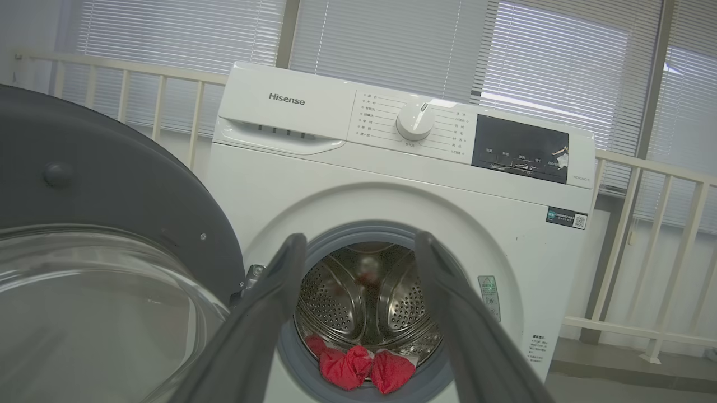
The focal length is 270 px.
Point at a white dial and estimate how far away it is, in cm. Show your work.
Position in the image: (415, 121)
Edges: (414, 102), (414, 141)
Size in pixels = 141 - 102 = 39 px
Actual size ≈ 5.9 cm
Depth = focal length · actual size / size in pixels = 270 · 5.9 / 39 = 40.8 cm
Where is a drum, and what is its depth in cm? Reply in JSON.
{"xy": [336, 291], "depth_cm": 78.8}
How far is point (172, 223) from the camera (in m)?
0.27
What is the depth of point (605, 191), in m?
1.25
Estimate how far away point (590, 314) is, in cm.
133.6
